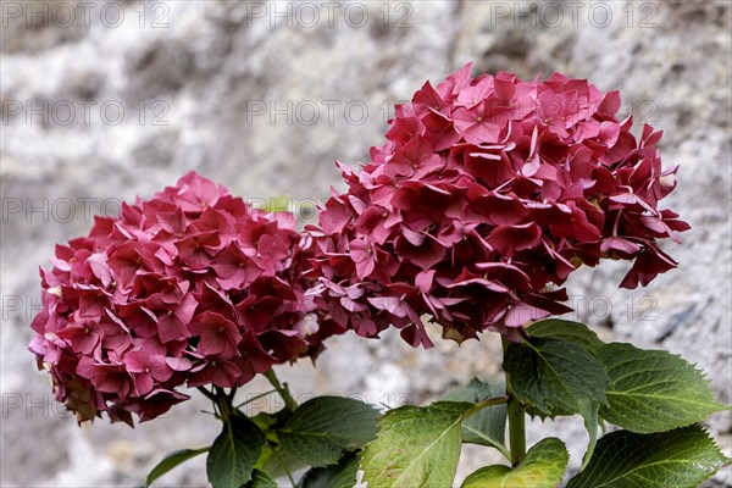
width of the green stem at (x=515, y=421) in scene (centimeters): 0.8
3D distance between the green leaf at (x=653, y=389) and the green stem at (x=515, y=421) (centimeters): 7.4
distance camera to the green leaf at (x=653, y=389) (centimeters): 67.2
